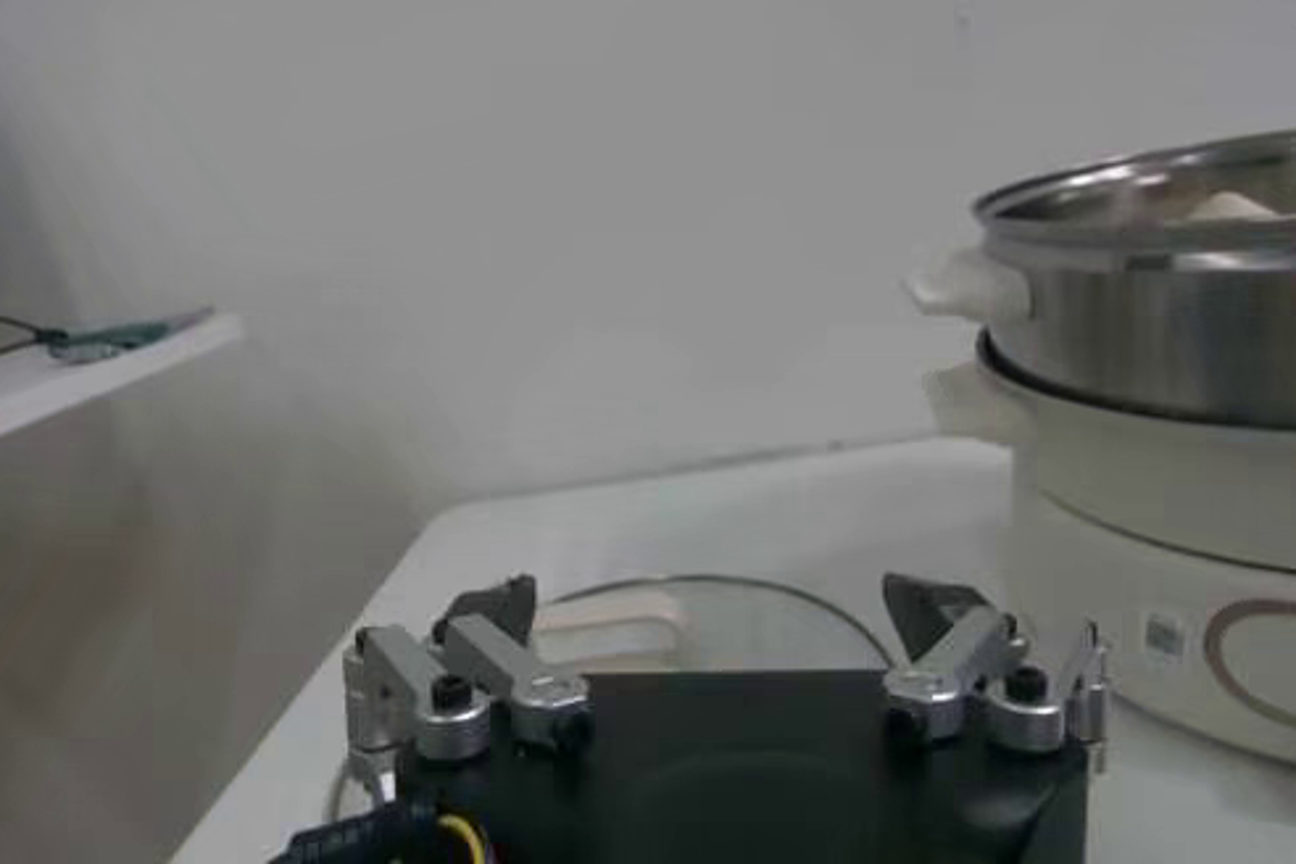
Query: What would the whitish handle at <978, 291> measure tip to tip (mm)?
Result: approximately 55 millimeters
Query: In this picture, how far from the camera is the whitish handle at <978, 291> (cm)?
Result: approximately 37.9 centimeters
